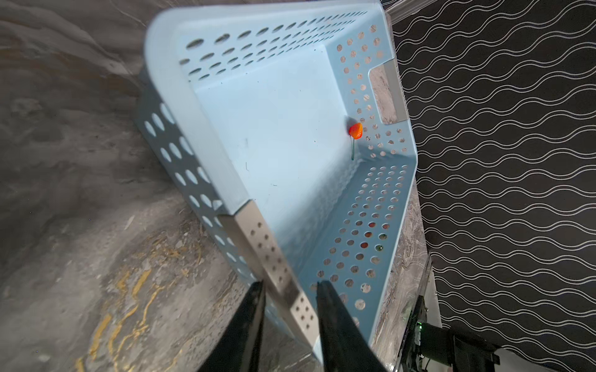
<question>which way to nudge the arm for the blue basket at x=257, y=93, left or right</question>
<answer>left</answer>
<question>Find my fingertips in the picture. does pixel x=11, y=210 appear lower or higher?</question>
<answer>higher</answer>
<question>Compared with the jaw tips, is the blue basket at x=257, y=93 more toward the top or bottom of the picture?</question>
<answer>top</answer>
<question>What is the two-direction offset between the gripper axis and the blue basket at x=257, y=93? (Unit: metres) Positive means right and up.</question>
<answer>(-0.034, 0.065)</answer>
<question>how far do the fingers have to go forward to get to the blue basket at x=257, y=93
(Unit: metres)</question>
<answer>0.145</answer>
